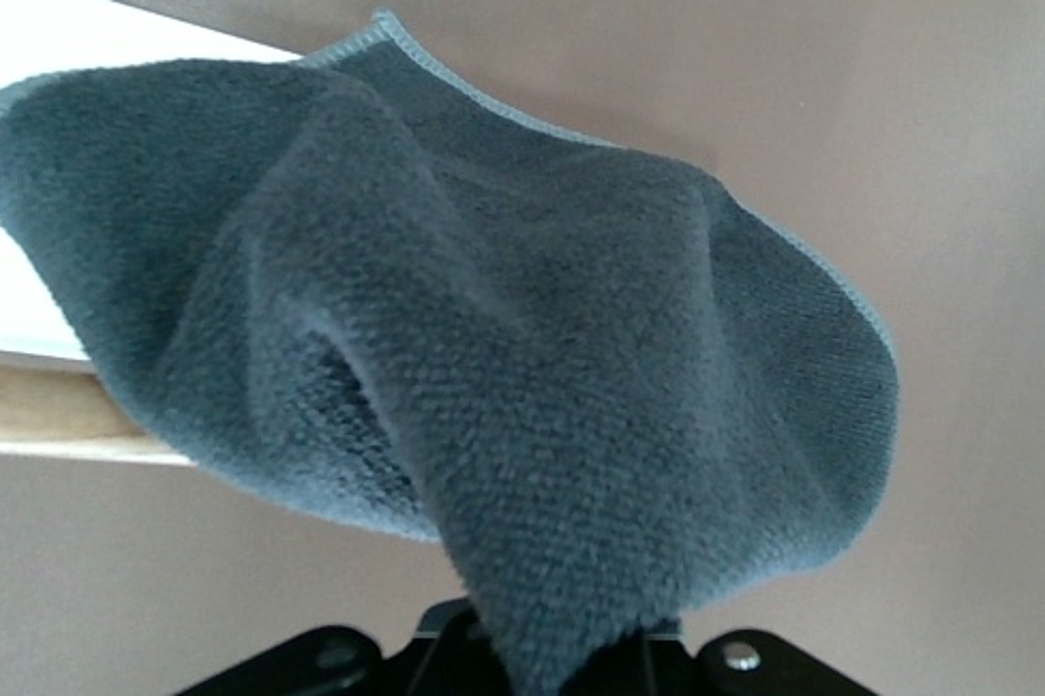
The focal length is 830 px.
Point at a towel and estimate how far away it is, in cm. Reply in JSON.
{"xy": [504, 371], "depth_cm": 11.3}
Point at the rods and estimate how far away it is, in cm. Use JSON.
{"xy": [31, 412], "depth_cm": 13.4}
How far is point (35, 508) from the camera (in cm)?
25.4
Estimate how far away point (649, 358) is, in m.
0.127
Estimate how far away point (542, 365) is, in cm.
11.6
